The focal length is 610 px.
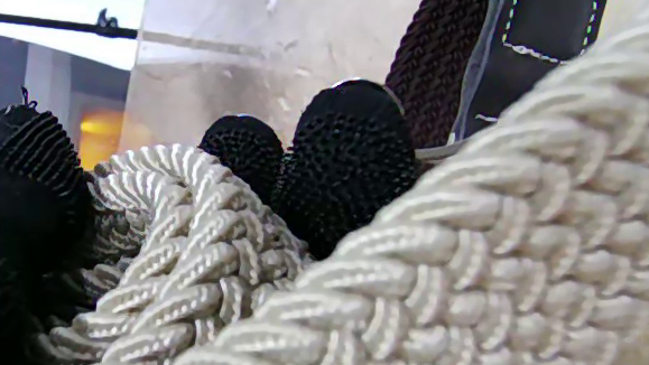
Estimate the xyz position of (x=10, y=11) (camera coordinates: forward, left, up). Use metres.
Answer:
(0.894, 0.490, 0.273)

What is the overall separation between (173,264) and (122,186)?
0.062 feet

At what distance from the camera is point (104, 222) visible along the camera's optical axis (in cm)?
9.3

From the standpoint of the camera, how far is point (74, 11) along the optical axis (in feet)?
3.037

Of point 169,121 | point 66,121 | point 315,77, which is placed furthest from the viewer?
point 66,121

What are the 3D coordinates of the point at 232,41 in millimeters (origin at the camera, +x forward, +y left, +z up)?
(475, 72, 108)

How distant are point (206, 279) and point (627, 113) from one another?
0.175 feet

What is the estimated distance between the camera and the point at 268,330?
0.232 ft

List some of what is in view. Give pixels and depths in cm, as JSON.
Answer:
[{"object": "cream belt", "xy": [352, 352], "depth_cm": 7.1}]

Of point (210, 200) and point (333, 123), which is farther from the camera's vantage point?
point (333, 123)

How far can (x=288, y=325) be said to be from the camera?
0.071m

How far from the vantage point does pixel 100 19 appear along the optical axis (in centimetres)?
93.9

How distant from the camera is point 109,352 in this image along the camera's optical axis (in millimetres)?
74

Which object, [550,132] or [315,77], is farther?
[315,77]

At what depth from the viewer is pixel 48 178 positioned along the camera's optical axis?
85 mm

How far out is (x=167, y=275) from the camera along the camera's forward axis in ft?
0.275

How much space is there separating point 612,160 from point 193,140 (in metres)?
0.490

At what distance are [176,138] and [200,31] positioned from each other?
0.348 ft
